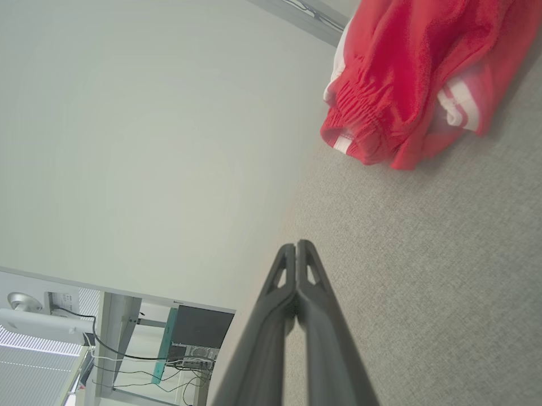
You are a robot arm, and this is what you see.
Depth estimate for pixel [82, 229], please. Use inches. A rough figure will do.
about 31 in
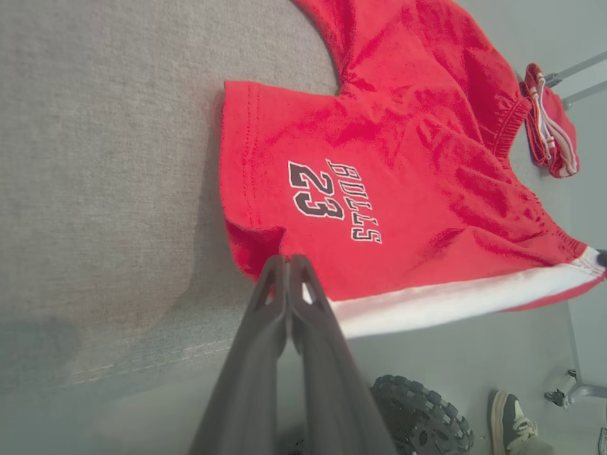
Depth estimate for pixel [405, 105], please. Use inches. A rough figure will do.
about 10 in
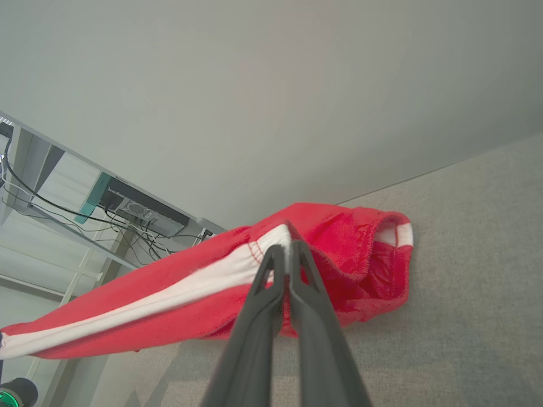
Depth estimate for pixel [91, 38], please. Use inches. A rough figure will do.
about 16 in
